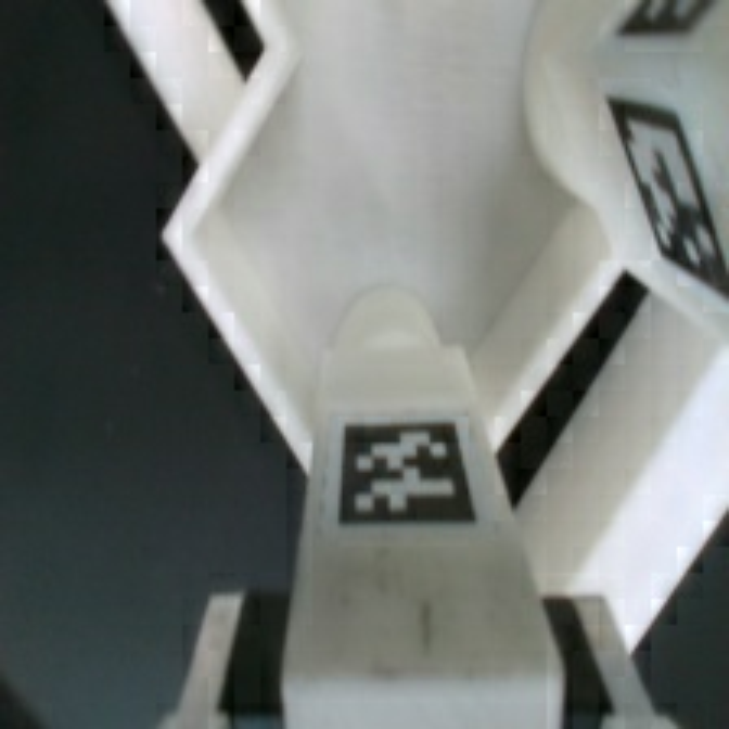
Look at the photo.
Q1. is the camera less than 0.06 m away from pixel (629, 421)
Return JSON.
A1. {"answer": false}

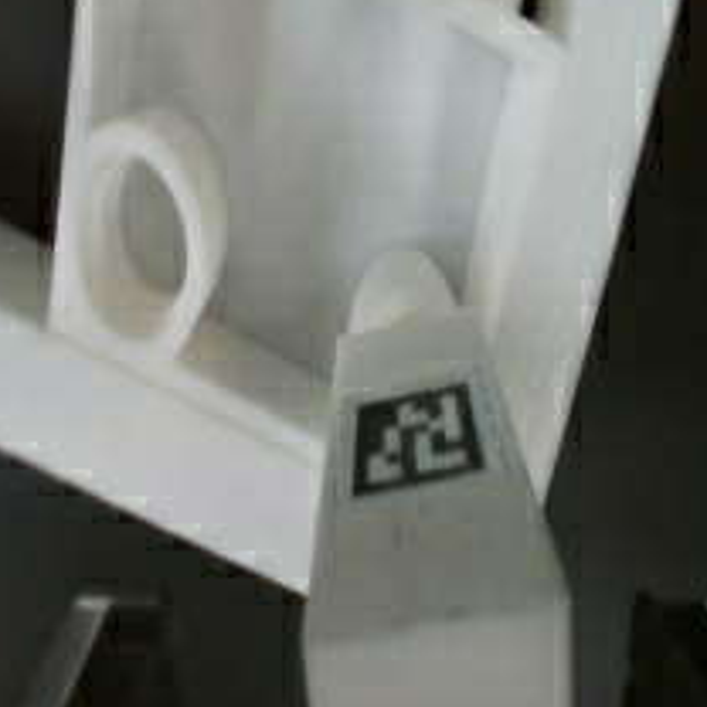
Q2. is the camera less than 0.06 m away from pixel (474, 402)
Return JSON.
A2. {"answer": false}

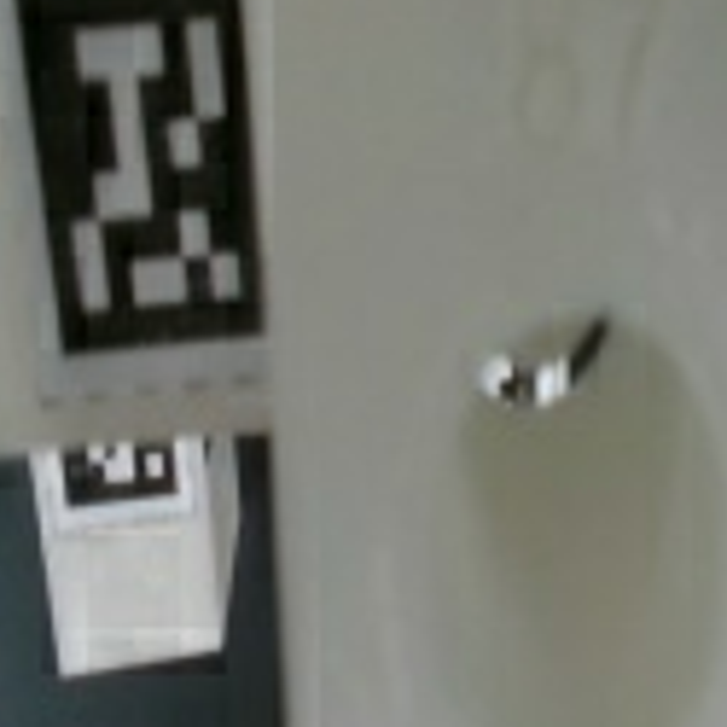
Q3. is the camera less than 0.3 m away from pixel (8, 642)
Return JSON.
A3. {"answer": true}

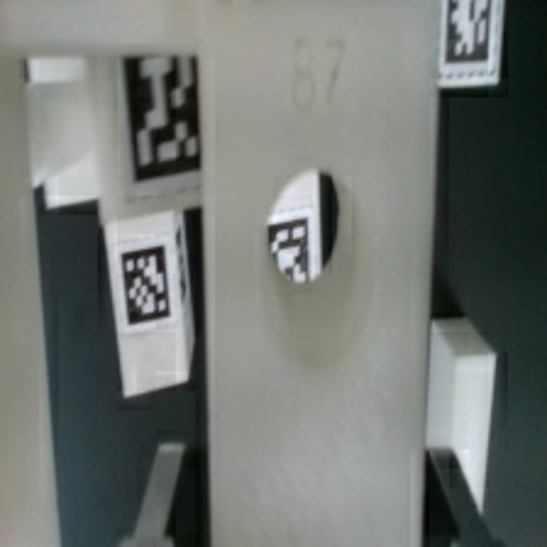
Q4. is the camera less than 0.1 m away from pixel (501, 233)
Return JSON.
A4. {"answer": false}

